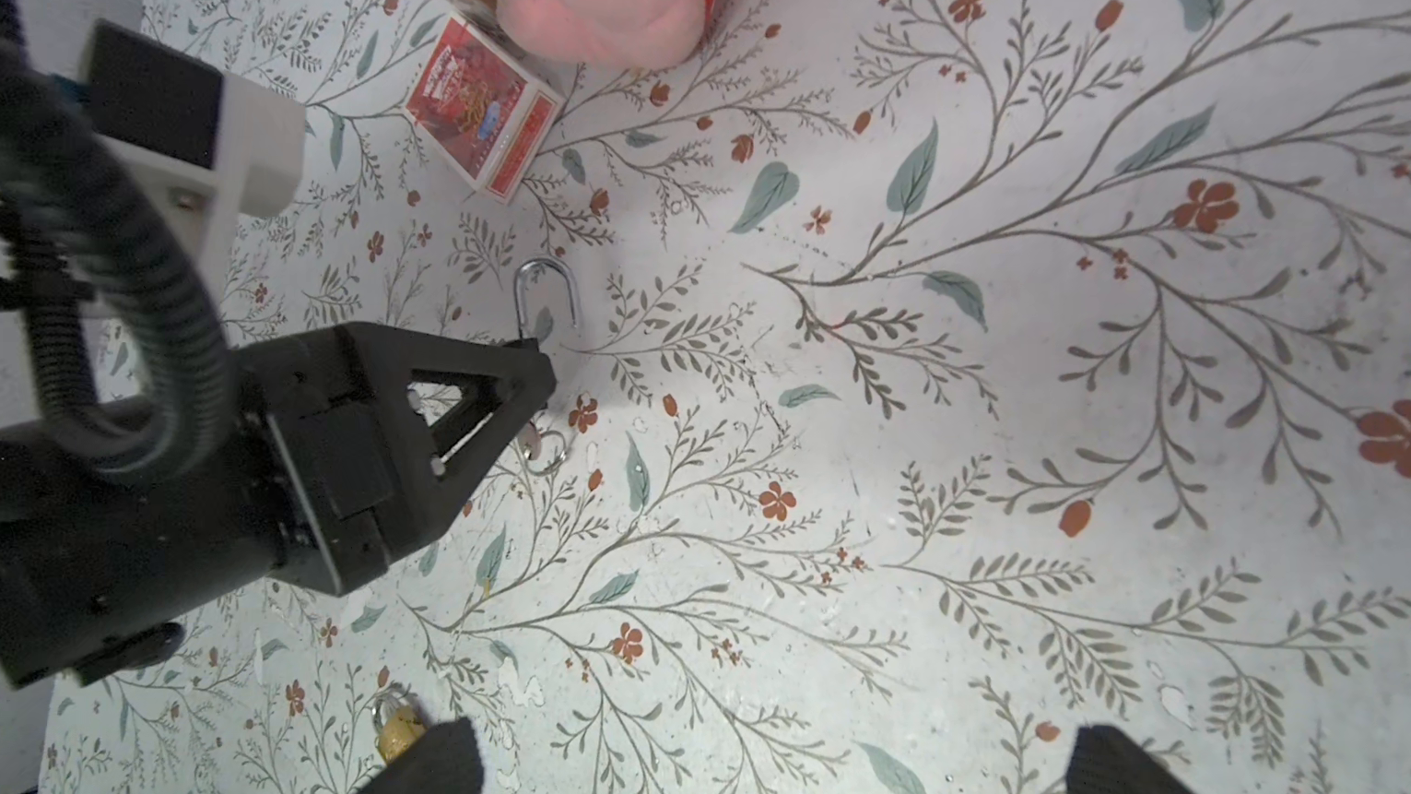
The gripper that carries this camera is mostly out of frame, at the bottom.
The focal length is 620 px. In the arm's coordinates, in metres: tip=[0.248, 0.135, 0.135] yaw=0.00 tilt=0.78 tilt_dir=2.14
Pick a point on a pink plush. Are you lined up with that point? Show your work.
Pink plush: pixel (609, 2)
Going straight down, the gripper lands at: (950, 630)
Gap right in the image ≈ -0.091 m
Gap up in the image ≈ 0.200 m
Image right, in the arm's axes = (cos(yaw), sin(yaw)) = (cos(0.00), sin(0.00)) = (1.000, 0.000)
Image up, in the arm's axes = (-sin(yaw), cos(yaw)) = (0.000, 1.000)
Move = gap right · image right + gap up · image up = -0.091 · (1.000, 0.000) + 0.200 · (0.000, 1.000) = (-0.091, 0.200) m
Goal = tip + move = (0.248, 0.135) + (-0.091, 0.200) = (0.157, 0.335) m
Length of the move = √((-0.091)² + 0.200²) = 0.220 m
Lined up (within 0.02 m)? 0.220 ≥ 0.02, so no
